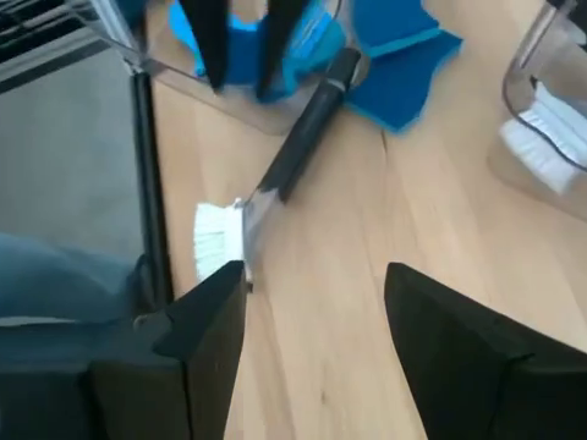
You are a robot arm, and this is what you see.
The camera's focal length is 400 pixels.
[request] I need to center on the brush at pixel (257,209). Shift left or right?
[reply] It's left for the brush at pixel (257,209).
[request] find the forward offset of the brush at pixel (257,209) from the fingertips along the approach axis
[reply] Looks like 25.2cm.
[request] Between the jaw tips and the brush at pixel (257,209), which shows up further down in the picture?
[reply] The jaw tips are further down in the picture.
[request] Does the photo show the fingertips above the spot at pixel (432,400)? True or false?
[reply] True.
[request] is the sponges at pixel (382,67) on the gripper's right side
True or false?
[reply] true
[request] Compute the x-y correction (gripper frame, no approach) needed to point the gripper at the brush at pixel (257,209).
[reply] It's 3.4cm left and 6.5cm down.
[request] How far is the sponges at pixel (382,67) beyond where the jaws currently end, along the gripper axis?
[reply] Around 30.5cm forward.
